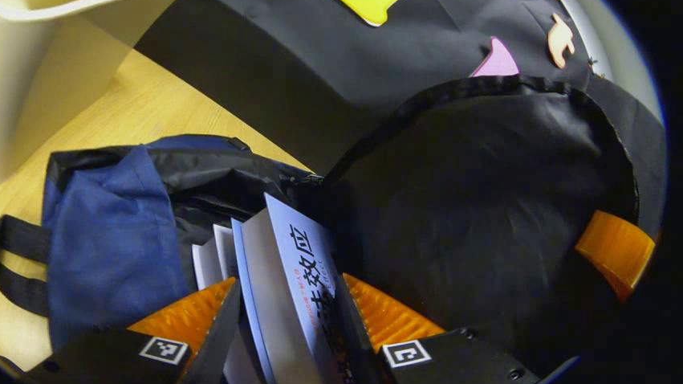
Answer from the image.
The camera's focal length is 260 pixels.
Give me the depth of pixel x=139, y=146. In meters, please.
Answer: 0.156
Give me the depth of pixel x=351, y=283. In meters, please.
Answer: 0.135
Give me the depth of pixel x=291, y=326. In meters, please.
Answer: 0.106
Give me the depth of pixel x=197, y=121. In meters, please.
Answer: 0.332
Give me the depth of pixel x=227, y=53. In meters, please.
Answer: 0.358
Give me the depth of pixel x=245, y=279. In meters, please.
Answer: 0.129
Let me check the distance from pixel x=444, y=67 to pixel x=245, y=279. In meters, please.
Answer: 0.567
